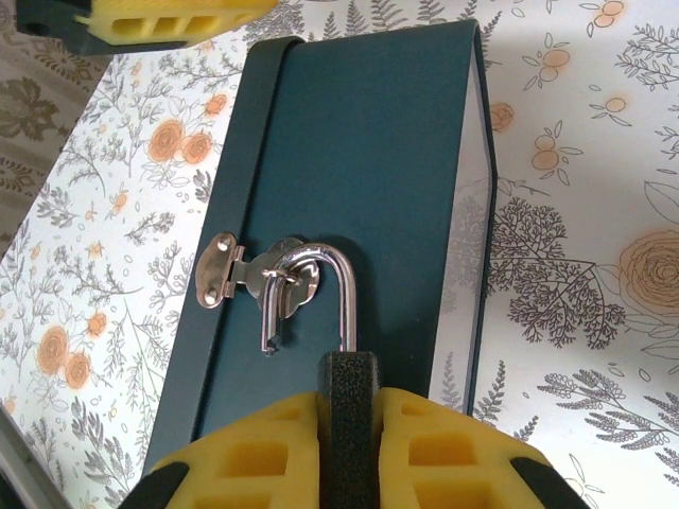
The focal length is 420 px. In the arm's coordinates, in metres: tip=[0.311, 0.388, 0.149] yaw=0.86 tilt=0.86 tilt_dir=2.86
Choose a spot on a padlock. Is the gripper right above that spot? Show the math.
Padlock: pixel (347, 376)
Going straight down, the gripper lands at: (458, 399)
Offset right in the image ≈ 0.010 m (measured in the arm's xy plane; from this camera angle, the point appears left of the landing spot)
Offset up in the image ≈ 0.007 m
Image right, in the arm's axes = (cos(yaw), sin(yaw)) = (cos(0.86), sin(0.86)) = (0.652, 0.758)
Image up, in the arm's axes = (-sin(yaw), cos(yaw)) = (-0.758, 0.652)
Move = offset right × image right + offset up × image up = 0.010 × (0.652, 0.758) + 0.007 × (-0.758, 0.652) = (0.001, 0.012) m
New position = tip + move = (0.311, 0.388) + (0.001, 0.012) = (0.312, 0.400) m
Length of the move = √(0.001² + 0.012²) = 0.012 m
Lined up (within 0.02 m)? 0.012 < 0.02, so yes
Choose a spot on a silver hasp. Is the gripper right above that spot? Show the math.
Silver hasp: pixel (225, 270)
Going straight down, the gripper lands at: (458, 399)
Offset right in the image ≈ -0.038 m
Offset up in the image ≈ 0.038 m
Image right, in the arm's axes = (cos(yaw), sin(yaw)) = (cos(0.86), sin(0.86)) = (0.652, 0.758)
Image up, in the arm's axes = (-sin(yaw), cos(yaw)) = (-0.758, 0.652)
Move = offset right × image right + offset up × image up = -0.038 × (0.652, 0.758) + 0.038 × (-0.758, 0.652) = (-0.054, -0.004) m
New position = tip + move = (0.311, 0.388) + (-0.054, -0.004) = (0.257, 0.384) m
Length of the move = √((-0.054)² + (-0.004)²) = 0.054 m
Lined up (within 0.02 m)? 0.054 ≥ 0.02, so no
